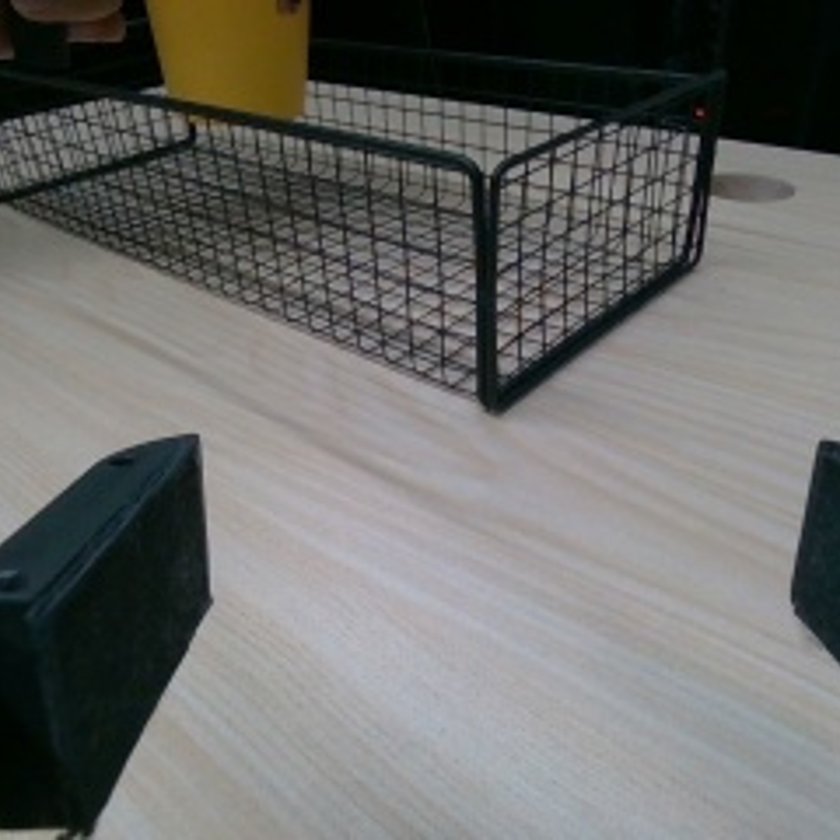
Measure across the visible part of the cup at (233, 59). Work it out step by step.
Actual span ≈ 6.4 cm
Edges: (159, 59), (306, 59)
Apparent span = 306 − 159 = 147 px
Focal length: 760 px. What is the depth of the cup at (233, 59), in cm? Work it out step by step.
Distance = focal length × actual span / apparent span = 760 × 6.4 / 147 = 33.1 cm
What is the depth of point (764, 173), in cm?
42.3
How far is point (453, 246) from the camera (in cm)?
35.1
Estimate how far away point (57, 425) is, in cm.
24.9
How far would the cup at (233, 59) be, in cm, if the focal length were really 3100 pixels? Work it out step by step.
Distance = focal length × actual span / apparent span = 3100 × 6.4 / 147 = 135.0 cm
